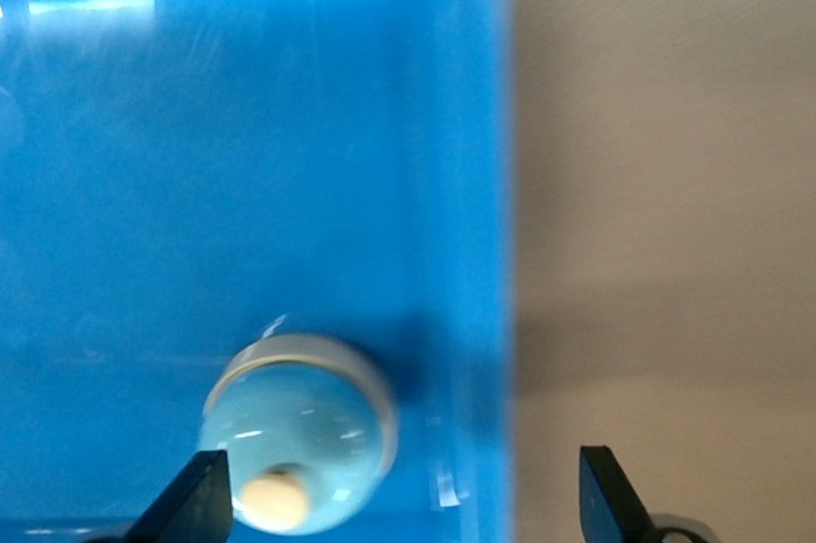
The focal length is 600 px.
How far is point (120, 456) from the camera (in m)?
0.22
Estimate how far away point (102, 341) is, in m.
0.20
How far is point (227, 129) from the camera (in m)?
0.17
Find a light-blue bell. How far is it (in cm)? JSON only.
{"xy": [299, 428], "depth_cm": 17.2}
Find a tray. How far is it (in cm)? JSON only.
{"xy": [456, 72], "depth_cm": 13.6}
